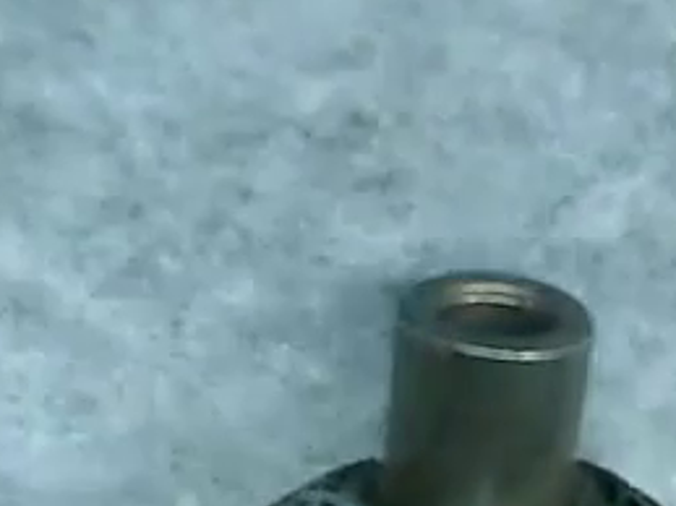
pixel (82, 468) vs pixel (588, 35) nearer camera: Pixel (588, 35)
distance camera to pixel (664, 256): 11.0 cm
pixel (445, 225) distance from pixel (588, 35): 2.4 cm
pixel (445, 225) observed depth: 11.5 cm
pixel (599, 280) range from camera: 11.4 cm
